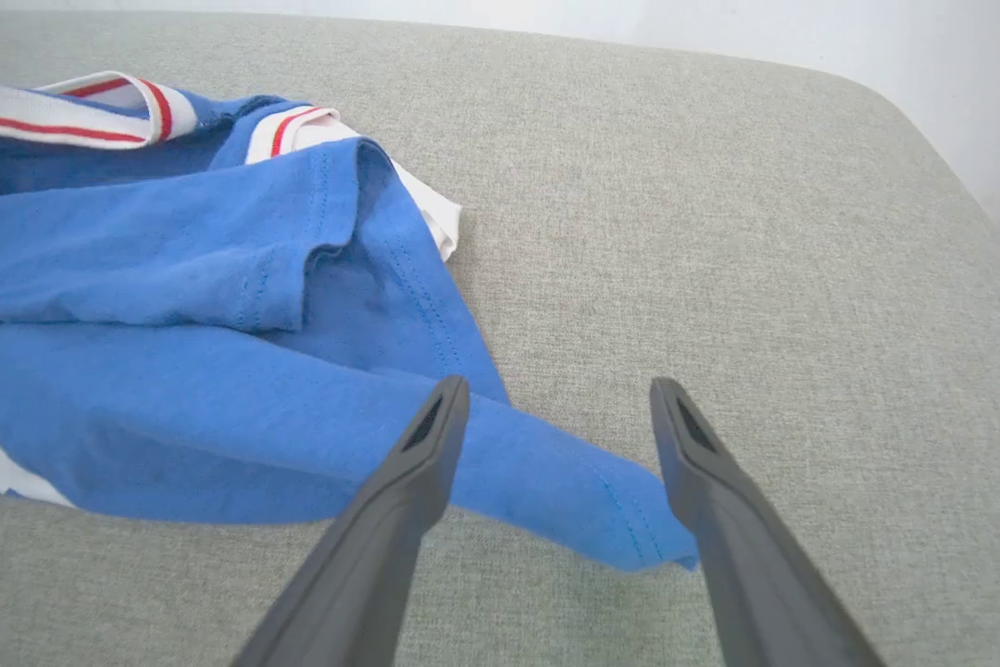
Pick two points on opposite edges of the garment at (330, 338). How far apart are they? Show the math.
True span ≈ 14.4 cm
Opposite edges: (311, 519), (352, 136)
Apparent span = √((352 − 311)² + (519 − 136)²) = 385 px
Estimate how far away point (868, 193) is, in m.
0.28
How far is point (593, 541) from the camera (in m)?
0.13
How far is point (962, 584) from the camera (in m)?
0.16
